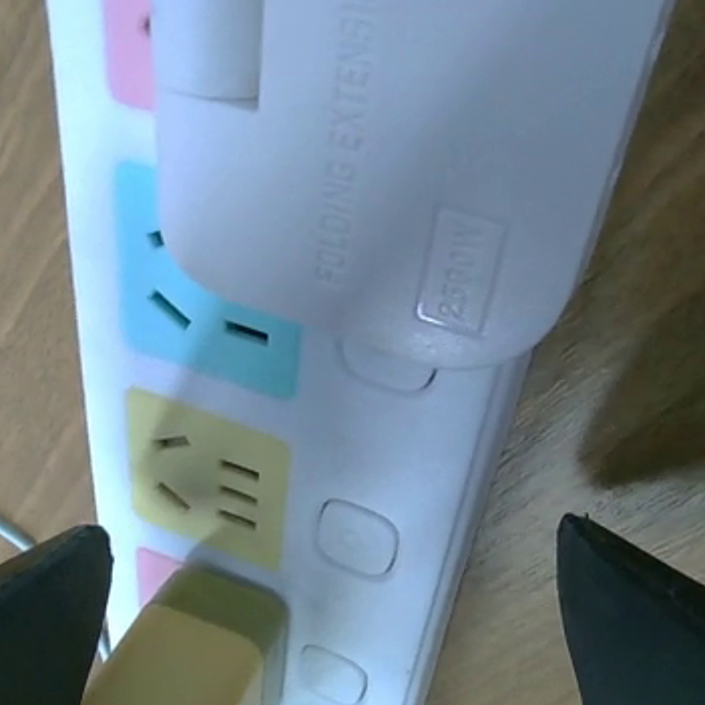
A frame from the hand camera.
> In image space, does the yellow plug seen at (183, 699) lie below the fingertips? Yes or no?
yes
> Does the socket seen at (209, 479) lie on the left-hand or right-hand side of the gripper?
left
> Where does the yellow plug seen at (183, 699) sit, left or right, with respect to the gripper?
left
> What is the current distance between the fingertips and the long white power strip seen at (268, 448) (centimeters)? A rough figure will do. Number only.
3
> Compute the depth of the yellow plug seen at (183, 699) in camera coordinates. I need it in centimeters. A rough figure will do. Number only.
14
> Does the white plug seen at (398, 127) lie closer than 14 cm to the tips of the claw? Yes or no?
yes
